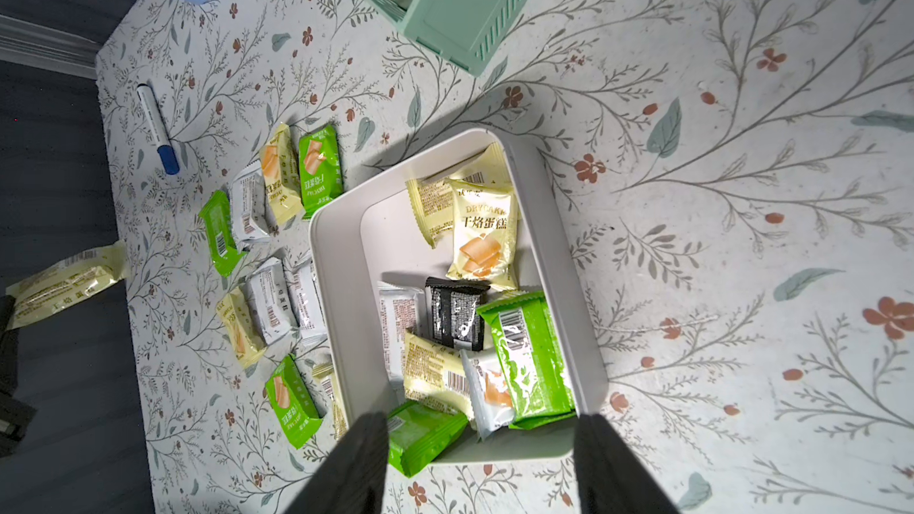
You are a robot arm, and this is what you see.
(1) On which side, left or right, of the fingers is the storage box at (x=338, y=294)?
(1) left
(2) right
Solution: 1
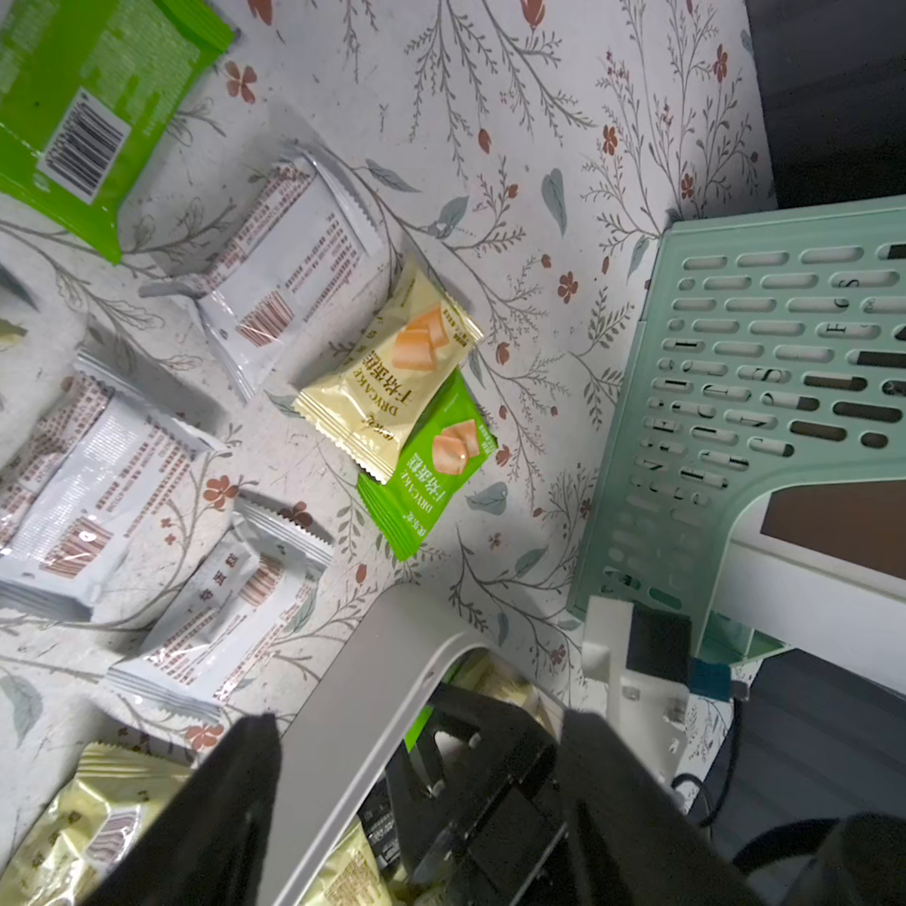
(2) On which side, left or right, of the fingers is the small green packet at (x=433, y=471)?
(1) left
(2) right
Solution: 2
